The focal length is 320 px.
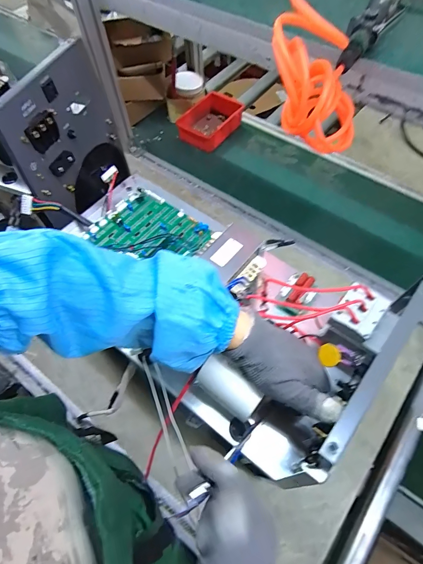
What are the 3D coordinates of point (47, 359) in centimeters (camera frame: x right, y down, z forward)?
(-35.7, 17.2, 68.6)

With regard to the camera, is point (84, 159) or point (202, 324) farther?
point (84, 159)

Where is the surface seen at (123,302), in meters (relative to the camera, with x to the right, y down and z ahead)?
(-0.074, 0.019, 0.269)

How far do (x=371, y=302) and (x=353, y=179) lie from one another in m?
0.683

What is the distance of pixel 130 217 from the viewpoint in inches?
20.63

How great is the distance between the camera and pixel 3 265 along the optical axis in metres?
0.232

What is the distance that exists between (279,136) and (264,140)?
0.047 meters

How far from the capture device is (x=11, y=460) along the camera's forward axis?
200 mm

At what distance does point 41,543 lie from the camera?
186 millimetres

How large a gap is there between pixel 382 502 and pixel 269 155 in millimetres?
902

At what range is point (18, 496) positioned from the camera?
18.9 centimetres

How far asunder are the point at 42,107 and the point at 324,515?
82.6 cm

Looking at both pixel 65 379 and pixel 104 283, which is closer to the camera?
pixel 104 283

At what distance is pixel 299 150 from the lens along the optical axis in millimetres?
972

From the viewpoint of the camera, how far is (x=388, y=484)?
0.556 metres

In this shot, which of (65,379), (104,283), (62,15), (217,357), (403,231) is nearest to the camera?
(104,283)

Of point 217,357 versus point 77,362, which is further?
point 77,362

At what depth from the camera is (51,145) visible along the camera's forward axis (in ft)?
1.893

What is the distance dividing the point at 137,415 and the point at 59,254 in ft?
1.480

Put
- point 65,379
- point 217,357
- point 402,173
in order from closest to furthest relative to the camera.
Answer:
point 217,357, point 65,379, point 402,173

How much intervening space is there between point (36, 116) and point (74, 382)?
1.606ft

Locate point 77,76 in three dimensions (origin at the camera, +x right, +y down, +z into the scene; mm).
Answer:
(-236, -359, 597)

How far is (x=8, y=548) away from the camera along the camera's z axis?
0.174 metres
